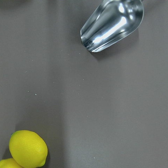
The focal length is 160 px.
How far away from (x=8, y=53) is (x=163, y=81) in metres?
0.37

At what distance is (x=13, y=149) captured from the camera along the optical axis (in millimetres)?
319

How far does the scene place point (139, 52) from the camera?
15.14 inches

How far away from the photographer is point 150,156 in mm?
371

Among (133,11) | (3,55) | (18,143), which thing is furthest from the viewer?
(3,55)

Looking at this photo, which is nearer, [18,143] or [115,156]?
[18,143]

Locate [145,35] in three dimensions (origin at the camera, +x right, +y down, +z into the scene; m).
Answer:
(0.145, -0.115, 0.387)

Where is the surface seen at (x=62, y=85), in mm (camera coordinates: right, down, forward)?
(-51, 4, 380)

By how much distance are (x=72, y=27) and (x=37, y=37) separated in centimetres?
8.9

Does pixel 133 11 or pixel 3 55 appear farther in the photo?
pixel 3 55

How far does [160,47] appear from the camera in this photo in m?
0.39

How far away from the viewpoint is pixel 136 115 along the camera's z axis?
37.6 cm

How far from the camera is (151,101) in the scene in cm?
37.8

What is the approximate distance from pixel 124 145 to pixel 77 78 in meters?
0.19

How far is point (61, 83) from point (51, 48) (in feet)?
0.29

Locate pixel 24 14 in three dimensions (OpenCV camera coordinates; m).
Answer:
(-0.147, -0.171, 0.391)

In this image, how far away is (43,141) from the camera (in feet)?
1.13

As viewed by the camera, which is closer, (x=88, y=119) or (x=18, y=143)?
(x=18, y=143)

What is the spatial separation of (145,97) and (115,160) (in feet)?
0.52

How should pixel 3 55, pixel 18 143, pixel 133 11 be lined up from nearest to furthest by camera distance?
pixel 18 143
pixel 133 11
pixel 3 55

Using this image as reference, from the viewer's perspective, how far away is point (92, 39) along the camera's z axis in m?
0.37

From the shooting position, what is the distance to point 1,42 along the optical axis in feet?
1.27

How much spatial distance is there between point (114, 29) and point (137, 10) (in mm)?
61
